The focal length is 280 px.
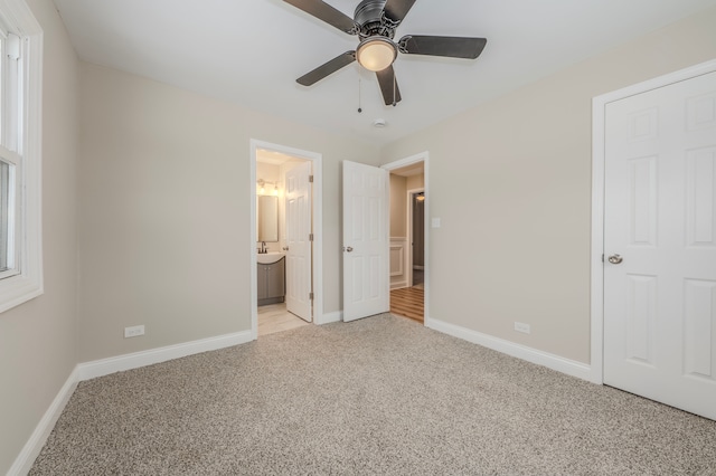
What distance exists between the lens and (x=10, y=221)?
1.32 metres

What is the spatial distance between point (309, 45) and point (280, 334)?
2.78 metres

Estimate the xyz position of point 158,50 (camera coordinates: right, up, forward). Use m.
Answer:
(-1.48, 1.39, 2.06)

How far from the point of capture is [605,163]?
81.2 inches

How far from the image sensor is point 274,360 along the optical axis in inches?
98.2

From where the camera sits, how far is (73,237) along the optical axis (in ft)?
6.75

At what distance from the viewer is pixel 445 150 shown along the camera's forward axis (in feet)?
10.5

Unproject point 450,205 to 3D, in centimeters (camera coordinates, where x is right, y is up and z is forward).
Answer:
(105, 38, 317)

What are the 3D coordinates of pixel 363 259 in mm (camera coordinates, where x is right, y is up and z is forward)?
(68, -294, 3746)

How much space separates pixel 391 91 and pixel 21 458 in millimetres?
2760

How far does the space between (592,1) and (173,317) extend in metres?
3.81

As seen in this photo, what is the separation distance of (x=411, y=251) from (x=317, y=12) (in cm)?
510

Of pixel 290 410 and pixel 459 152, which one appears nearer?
pixel 290 410

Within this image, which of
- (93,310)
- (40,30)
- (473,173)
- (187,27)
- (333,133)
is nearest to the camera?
(40,30)

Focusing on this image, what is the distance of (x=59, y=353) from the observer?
1.78 meters

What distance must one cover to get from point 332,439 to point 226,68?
2.76 m

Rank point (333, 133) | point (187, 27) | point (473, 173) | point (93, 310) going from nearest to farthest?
point (187, 27), point (93, 310), point (473, 173), point (333, 133)

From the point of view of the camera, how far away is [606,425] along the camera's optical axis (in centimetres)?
162

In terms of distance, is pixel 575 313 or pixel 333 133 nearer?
pixel 575 313

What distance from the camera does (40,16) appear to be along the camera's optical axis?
4.93 feet

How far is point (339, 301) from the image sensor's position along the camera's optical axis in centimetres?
371

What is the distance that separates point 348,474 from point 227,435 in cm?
73

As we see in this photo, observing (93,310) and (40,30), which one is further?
(93,310)
